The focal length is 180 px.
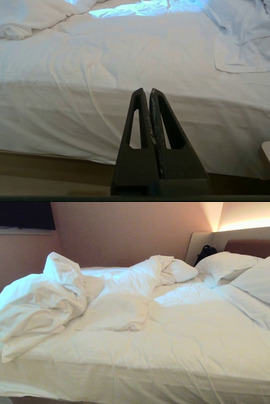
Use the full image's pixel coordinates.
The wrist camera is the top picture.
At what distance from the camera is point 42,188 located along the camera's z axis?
0.77 meters

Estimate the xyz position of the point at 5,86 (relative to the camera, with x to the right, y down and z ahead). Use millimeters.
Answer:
(-306, -35, 427)

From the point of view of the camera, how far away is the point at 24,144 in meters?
0.50

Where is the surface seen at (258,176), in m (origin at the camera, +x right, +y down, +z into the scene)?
(0.311, 0.191, 0.455)

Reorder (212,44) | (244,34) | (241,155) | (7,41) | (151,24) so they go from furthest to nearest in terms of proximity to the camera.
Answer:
(151,24)
(7,41)
(212,44)
(244,34)
(241,155)

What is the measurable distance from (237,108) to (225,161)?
0.15 m

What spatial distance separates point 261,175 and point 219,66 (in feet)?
0.96

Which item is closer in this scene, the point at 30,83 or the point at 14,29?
the point at 30,83

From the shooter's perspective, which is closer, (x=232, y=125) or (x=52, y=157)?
(x=232, y=125)

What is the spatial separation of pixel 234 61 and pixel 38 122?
48.9 centimetres

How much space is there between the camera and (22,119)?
1.494 feet

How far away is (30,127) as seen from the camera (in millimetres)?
463

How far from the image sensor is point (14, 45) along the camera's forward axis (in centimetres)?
51.9

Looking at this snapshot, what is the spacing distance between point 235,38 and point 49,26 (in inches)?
23.82

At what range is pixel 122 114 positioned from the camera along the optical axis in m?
0.41

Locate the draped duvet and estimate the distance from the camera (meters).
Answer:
[123,56], 0.457 meters

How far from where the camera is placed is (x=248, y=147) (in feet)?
1.30

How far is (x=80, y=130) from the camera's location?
44.4 centimetres
